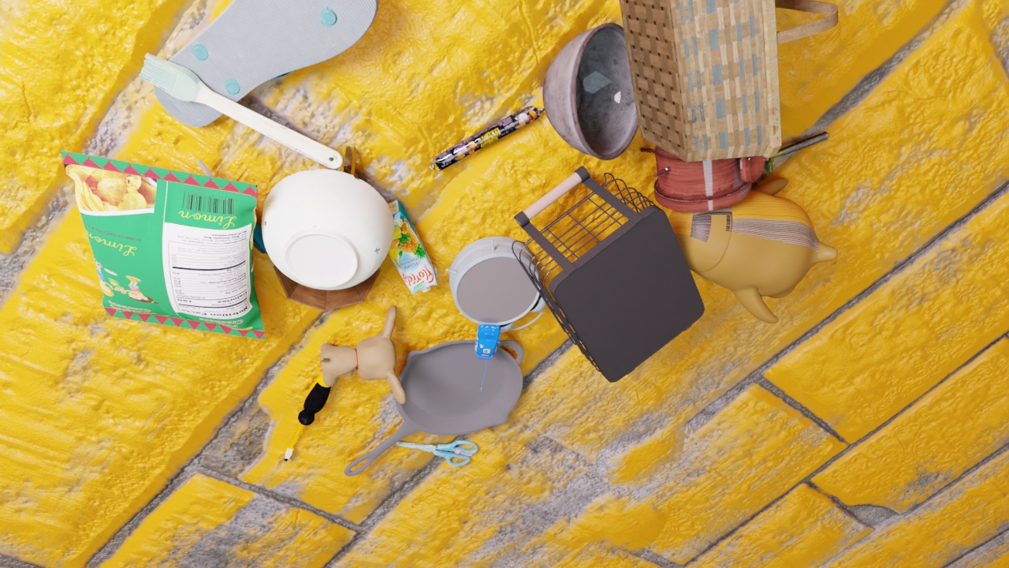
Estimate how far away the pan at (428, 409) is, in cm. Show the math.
Edges: (345, 473), (522, 347)
Physical size across the line of sight: about 33.3 cm
Size in pixels = sqrt((522 - 345)^2 + (473 - 347)^2) = 217 px
Focal length: about 720 px
Depth = focal length * physical size / size in pixels = 720 * 33.3 / 217 = 110.5 cm
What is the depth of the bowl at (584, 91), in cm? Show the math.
Edges: (604, 23), (603, 159)
Physical size across the line of sight: about 15.3 cm
Size in pixels = sqrt((604 - 603)^2 + (159 - 23)^2) = 136 px
Depth = focal length * physical size / size in pixels = 720 * 15.3 / 136 = 81.0 cm
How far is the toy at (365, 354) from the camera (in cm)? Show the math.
Edges: (396, 307), (396, 400)
Physical size across the line of sight: about 12.7 cm
Size in pixels = 400 - 307 = 93 px
Depth = focal length * physical size / size in pixels = 720 * 12.7 / 93 = 98.3 cm
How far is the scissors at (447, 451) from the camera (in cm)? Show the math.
Edges: (396, 444), (477, 444)
Physical size across the line of sight: about 13.2 cm
Size in pixels = 477 - 396 = 81 px
Depth = focal length * physical size / size in pixels = 720 * 13.2 / 81 = 117.3 cm
